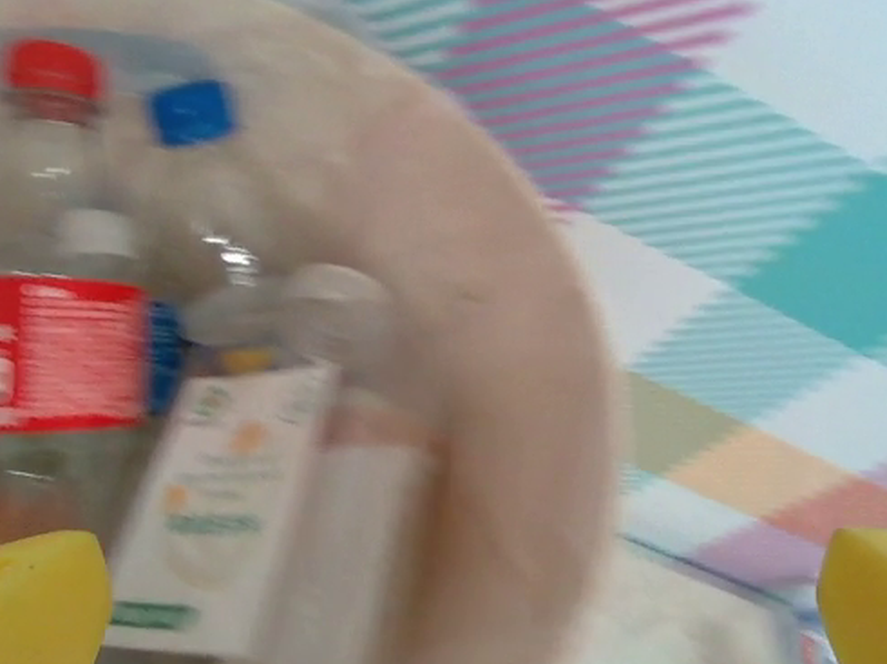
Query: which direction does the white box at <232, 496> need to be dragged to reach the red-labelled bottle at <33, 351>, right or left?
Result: Left.
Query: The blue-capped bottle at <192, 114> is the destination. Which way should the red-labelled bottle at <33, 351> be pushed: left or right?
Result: Right.
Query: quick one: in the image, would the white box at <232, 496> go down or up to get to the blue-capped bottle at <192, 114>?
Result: Up.
